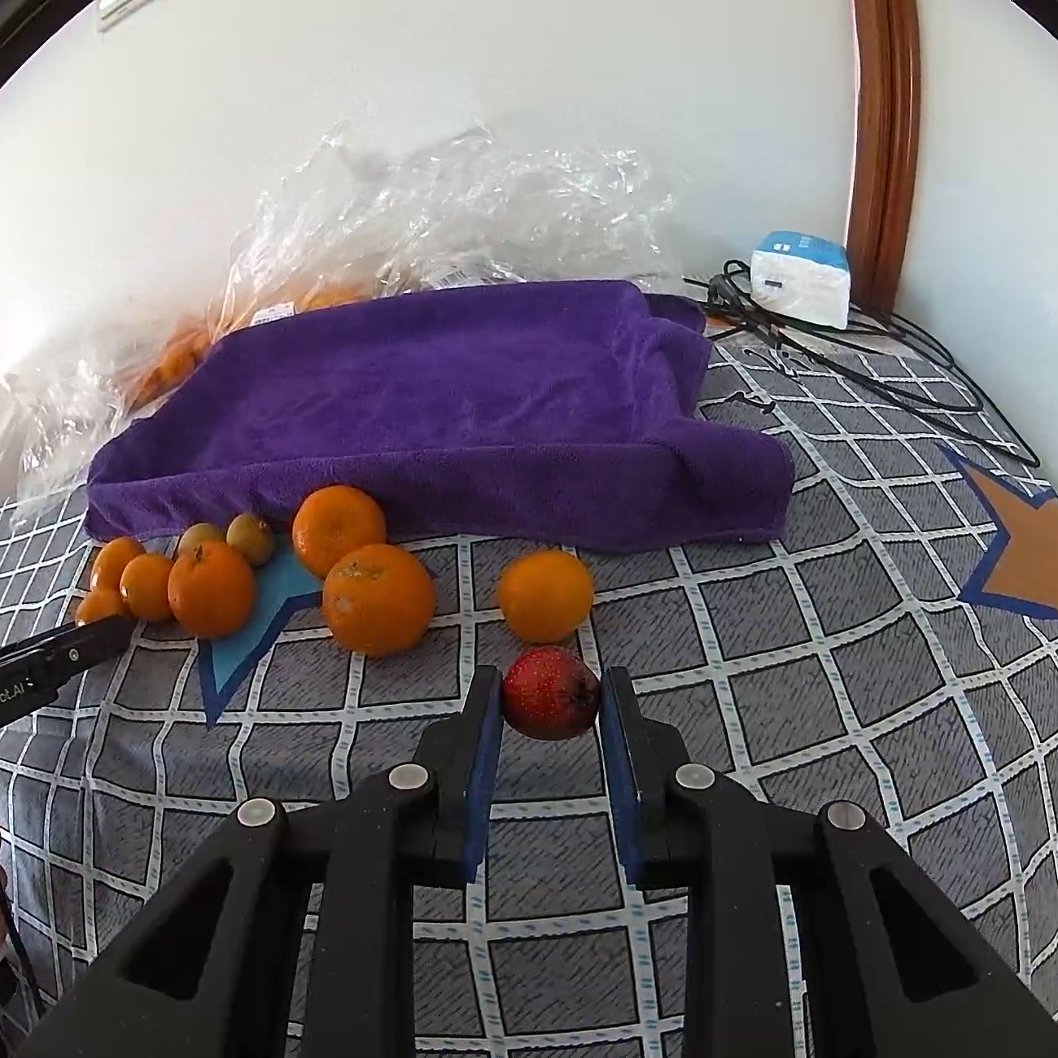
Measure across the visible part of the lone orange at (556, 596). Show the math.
Real size ~ 3.3 cm
Endpoints: (497, 598), (594, 595)
Size in pixels = sqrt((594 - 497)**2 + (598 - 595)**2) = 97 px
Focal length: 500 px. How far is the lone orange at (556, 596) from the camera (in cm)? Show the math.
Distance from the camera = focal length * real size / size in pixels = 500 * 3.3 / 97 = 17.0 cm
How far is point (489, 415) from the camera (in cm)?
26.1
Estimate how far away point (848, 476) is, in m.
0.217
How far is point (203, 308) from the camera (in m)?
0.413
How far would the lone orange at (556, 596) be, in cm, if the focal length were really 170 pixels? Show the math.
Distance from the camera = focal length * real size / size in pixels = 170 * 3.3 / 97 = 5.8 cm
